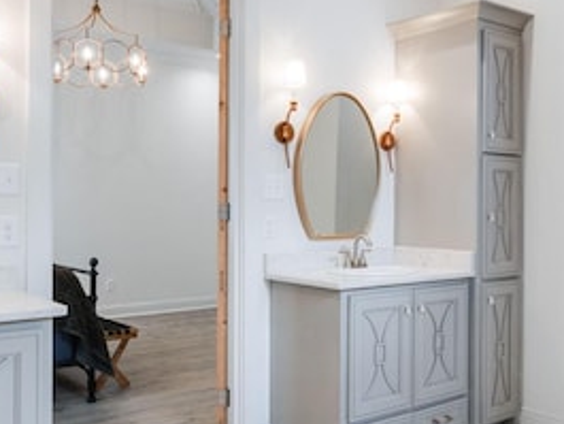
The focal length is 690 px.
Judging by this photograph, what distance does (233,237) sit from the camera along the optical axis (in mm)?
3437

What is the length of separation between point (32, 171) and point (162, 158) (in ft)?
15.7

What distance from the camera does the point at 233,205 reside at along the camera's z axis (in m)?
3.45

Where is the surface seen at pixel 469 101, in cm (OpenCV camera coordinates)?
(98, -58, 359)

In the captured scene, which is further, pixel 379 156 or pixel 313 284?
pixel 379 156

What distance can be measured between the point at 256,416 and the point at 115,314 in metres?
4.16

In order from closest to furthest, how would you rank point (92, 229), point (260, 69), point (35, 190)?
point (35, 190)
point (260, 69)
point (92, 229)

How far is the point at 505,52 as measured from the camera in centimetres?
367

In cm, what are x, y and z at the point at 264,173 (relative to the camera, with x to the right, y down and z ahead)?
(-8, -19, 350)

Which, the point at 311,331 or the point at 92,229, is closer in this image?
the point at 311,331

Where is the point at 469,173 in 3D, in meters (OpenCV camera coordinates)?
(0.99, -0.20, 3.59)

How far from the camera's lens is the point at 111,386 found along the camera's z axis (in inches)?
187

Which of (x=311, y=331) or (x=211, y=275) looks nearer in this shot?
(x=311, y=331)

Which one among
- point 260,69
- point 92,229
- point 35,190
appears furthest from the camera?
point 92,229

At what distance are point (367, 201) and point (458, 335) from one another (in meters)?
0.90

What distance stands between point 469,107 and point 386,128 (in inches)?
21.5

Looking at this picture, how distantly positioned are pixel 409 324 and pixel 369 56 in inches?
61.3

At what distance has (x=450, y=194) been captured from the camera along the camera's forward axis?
3690mm

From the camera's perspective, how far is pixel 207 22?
761 cm

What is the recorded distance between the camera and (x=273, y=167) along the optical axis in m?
3.53

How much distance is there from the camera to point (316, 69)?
3.71 metres

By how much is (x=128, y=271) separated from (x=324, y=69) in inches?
169

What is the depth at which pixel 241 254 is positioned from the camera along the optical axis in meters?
3.42
